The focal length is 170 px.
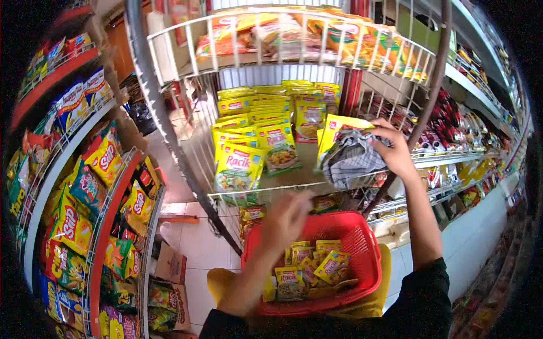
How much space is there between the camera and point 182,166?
253 millimetres

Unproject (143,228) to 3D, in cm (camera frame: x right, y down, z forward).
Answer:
(-61.8, 25.3, 63.6)

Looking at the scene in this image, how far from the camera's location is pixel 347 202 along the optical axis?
66.9 centimetres

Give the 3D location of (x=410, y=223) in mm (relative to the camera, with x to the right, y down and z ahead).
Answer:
(290, 101, 269)

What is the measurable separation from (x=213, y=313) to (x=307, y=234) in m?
0.46

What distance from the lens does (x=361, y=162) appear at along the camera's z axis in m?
0.32

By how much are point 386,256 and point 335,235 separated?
23.5cm

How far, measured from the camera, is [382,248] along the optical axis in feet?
1.75

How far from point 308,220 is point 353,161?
0.38 m

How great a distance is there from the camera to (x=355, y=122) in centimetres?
28.4

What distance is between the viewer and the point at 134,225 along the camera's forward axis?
0.57m

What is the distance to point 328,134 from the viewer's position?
30.5cm

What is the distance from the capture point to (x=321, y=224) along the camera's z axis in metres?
0.62

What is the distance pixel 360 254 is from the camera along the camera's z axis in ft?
1.65

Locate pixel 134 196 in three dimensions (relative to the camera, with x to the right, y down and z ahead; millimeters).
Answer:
(-641, 94, 613)
